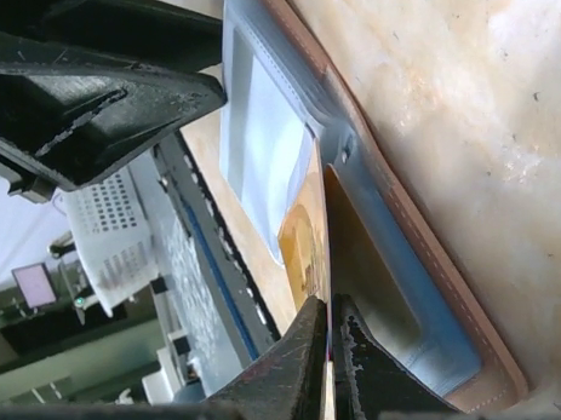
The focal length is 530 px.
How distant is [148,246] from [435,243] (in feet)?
2.65

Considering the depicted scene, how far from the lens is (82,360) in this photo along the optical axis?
5348 mm

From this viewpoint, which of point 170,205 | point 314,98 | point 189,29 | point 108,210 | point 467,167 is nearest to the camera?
point 467,167

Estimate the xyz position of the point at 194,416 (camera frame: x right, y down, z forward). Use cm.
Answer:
(-0.5, 1.3, 3.3)

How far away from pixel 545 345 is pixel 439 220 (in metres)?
0.04

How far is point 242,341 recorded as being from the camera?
393 mm

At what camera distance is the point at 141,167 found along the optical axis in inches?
28.71

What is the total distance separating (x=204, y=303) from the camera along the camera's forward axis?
1.756ft

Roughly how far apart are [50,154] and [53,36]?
0.157ft

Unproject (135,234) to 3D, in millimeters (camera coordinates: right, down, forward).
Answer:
(-223, 39, 850)

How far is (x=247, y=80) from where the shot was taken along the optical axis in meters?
0.18

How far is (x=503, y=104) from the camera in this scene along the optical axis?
0.09m

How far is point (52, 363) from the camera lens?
17.389ft

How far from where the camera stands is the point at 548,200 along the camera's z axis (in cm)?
8.8

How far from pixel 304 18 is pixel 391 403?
12.1cm

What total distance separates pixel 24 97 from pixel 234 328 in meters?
0.25

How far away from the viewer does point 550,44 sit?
0.08m

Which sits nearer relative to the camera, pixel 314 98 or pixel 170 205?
pixel 314 98

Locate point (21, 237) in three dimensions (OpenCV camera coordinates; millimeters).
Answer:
(-1737, 195, 3773)

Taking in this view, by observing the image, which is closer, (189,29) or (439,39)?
(439,39)

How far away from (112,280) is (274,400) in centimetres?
86.0

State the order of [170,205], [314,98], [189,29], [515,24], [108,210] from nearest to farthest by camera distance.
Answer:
[515,24] → [314,98] → [189,29] → [170,205] → [108,210]

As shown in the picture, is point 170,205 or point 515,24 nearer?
point 515,24
